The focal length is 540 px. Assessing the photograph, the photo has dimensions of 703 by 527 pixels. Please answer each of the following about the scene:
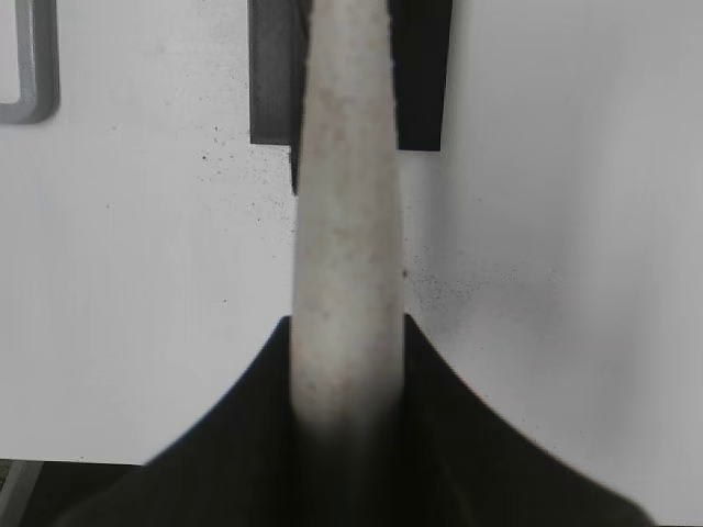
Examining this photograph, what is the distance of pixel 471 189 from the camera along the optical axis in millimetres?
232

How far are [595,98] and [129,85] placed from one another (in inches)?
7.52

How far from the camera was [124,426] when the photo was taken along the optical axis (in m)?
0.264

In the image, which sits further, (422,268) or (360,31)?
(422,268)

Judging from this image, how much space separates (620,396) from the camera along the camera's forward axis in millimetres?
259

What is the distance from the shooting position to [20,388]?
0.259m

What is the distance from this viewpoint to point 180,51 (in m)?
0.219

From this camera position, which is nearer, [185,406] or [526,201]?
[526,201]

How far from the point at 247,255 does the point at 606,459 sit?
20.2 cm

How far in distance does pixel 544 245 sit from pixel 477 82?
77mm

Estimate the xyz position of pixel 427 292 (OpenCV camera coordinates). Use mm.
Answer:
(34, 23, 245)

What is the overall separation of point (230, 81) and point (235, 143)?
0.025 meters

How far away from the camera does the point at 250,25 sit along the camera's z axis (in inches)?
8.42

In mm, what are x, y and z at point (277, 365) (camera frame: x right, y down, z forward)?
(-14, 22, 96)

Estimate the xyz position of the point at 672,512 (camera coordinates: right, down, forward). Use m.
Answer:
(0.164, 0.138, 0.278)

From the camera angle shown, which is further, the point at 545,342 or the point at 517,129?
the point at 545,342

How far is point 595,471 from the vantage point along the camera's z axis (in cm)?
27.1

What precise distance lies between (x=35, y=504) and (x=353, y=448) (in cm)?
57.8

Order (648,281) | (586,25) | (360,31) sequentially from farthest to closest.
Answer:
(648,281)
(586,25)
(360,31)

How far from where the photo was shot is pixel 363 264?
0.085 meters

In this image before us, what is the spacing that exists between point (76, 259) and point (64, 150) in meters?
0.048

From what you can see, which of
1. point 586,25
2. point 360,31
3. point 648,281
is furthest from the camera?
point 648,281

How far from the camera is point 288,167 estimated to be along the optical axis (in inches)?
9.07
